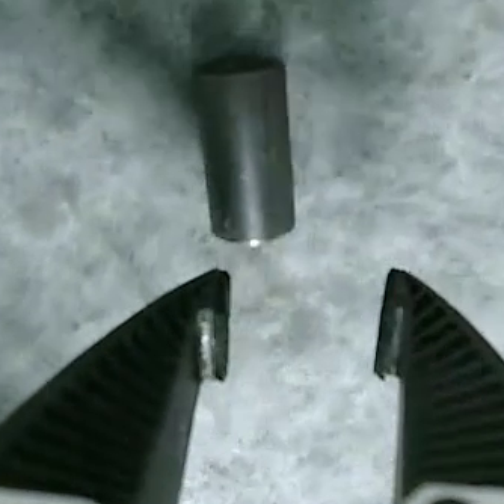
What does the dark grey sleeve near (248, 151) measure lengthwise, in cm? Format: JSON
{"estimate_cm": 3.9}
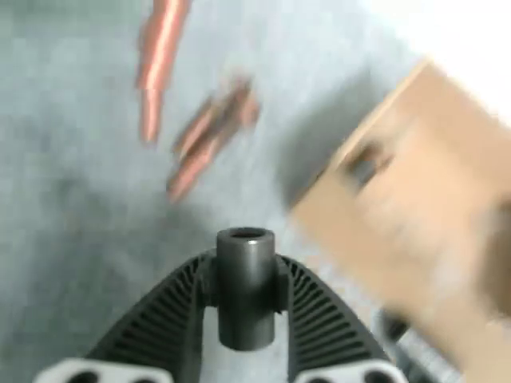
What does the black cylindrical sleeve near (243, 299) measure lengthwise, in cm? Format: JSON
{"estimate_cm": 3.9}
